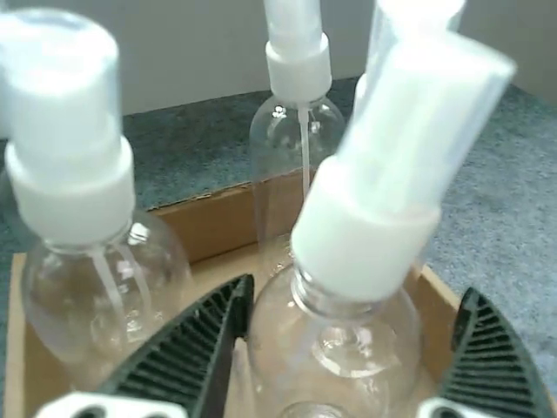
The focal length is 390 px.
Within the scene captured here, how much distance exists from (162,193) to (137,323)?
176 mm

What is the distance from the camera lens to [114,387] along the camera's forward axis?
0.078m

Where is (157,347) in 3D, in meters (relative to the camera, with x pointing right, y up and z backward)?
(-0.030, -0.031, -0.090)

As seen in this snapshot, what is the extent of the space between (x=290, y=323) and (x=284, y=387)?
0.018 meters

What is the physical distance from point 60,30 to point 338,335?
75 mm

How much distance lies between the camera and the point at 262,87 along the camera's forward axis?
15.16 inches

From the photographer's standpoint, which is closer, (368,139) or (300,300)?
(368,139)

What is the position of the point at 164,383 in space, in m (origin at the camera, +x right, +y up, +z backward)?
(-0.026, -0.036, -0.082)

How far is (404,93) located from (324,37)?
0.091 metres

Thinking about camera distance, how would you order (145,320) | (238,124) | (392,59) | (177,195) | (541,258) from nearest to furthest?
(392,59) → (145,320) → (541,258) → (177,195) → (238,124)

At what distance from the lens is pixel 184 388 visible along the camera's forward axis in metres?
0.082

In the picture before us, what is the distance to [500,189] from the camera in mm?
274

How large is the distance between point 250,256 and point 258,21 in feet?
0.749

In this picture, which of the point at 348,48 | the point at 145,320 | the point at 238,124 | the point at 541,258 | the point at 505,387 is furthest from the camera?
the point at 348,48

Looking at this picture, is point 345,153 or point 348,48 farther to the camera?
point 348,48

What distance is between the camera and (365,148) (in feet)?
0.199

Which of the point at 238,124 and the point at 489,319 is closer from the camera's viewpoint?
the point at 489,319

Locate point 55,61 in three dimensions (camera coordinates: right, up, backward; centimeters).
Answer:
(-3.6, 2.3, -6.0)

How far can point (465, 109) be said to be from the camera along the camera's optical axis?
55 millimetres

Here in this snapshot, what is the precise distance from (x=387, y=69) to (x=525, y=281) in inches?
7.92

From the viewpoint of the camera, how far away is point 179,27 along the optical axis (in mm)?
323

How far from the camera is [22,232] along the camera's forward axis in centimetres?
23.5

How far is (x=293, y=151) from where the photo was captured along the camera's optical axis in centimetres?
15.6
